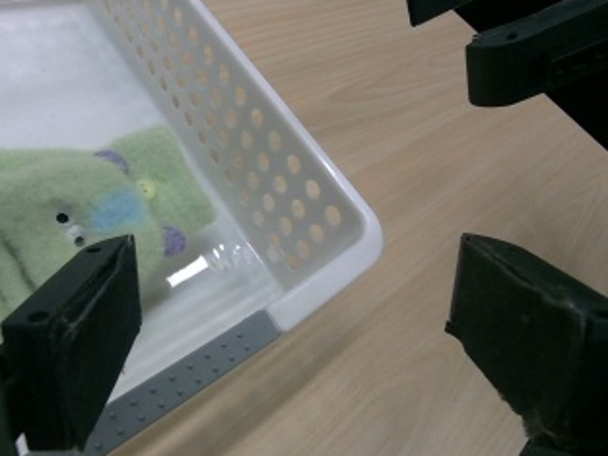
How far is the bare tabletop at (397,121) from me, looking through this camera? Roughly is fine.
about 360 mm
Depth estimate for pixel (591,208), please. Roughly is fine.
about 403 mm
Using depth, how far is the bare tabletop at (397,121) from the cloth at (55,222)? Roughly is fine.
about 283 mm
